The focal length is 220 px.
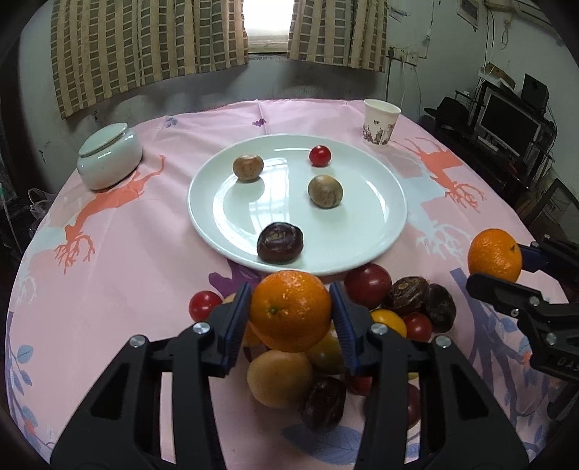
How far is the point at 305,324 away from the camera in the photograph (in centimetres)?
9.9

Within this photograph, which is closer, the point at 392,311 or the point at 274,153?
the point at 392,311

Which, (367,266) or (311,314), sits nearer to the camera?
(311,314)

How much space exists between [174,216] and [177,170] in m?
0.103

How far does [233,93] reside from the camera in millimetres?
833

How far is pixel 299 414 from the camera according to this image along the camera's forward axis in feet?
0.396

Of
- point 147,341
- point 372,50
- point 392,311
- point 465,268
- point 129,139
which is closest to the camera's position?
point 147,341

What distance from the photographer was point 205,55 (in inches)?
23.90

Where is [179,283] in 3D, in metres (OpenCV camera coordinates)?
(-0.104, 0.052, 0.188)

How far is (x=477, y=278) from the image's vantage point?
0.308 ft

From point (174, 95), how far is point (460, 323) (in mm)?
1131

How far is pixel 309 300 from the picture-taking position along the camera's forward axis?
0.103 metres

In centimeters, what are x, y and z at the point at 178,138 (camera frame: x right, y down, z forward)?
(-22.0, -18.0, 37.8)

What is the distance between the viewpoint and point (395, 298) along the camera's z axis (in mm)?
159

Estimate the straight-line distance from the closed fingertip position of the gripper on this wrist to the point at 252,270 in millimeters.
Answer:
78

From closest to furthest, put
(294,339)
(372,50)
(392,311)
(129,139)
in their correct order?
1. (294,339)
2. (392,311)
3. (129,139)
4. (372,50)

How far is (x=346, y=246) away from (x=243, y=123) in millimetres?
348

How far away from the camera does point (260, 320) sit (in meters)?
0.104

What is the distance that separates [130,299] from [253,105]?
0.502 m

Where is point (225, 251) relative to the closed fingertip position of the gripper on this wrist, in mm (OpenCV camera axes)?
(-52, -16, 45)

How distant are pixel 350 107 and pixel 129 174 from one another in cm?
53.6

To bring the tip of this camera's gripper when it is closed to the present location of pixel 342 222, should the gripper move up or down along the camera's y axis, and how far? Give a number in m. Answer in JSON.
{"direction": "up", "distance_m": 0.042}

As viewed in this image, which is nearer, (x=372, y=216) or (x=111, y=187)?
(x=372, y=216)

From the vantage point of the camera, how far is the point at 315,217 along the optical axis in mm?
247

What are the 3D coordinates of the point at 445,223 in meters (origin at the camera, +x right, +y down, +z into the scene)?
(0.215, -0.008, 0.252)

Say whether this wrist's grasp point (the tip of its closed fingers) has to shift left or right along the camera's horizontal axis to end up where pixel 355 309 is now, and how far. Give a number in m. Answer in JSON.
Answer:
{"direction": "right", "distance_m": 0.031}

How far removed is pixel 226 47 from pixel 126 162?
64.4cm
